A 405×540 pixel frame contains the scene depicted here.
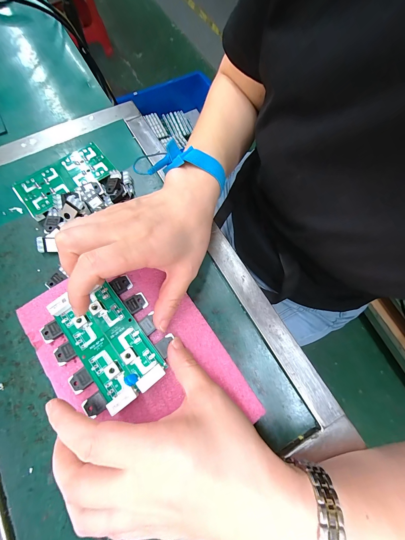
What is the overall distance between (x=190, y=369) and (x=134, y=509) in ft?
0.26

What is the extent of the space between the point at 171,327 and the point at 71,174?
0.699 feet

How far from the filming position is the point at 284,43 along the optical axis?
0.595 ft

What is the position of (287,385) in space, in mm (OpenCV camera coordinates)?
(76, 103, 213)

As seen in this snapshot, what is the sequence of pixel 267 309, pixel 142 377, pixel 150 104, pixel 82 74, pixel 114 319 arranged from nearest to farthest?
pixel 142 377 → pixel 114 319 → pixel 267 309 → pixel 82 74 → pixel 150 104

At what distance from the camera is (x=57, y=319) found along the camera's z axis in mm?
210

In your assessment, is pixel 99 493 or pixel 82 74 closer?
pixel 99 493

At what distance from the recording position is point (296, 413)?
206 millimetres

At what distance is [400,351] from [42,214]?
1148 millimetres

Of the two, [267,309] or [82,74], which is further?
[82,74]

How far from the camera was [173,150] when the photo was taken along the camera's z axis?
0.22m

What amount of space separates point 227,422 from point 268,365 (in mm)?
84

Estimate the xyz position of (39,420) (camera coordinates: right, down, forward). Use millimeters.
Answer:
(-140, 129, 204)

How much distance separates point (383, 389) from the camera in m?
0.92

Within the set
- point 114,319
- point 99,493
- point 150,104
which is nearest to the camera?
point 99,493

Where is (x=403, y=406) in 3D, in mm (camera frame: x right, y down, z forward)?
(756, 516, 891)

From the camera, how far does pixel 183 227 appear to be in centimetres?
19.5

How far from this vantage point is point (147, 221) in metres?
0.19

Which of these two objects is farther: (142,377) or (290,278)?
(290,278)

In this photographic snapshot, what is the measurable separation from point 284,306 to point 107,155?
359mm

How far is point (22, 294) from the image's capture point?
0.24 metres

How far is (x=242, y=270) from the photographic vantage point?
246mm

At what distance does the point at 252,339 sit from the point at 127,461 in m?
0.14
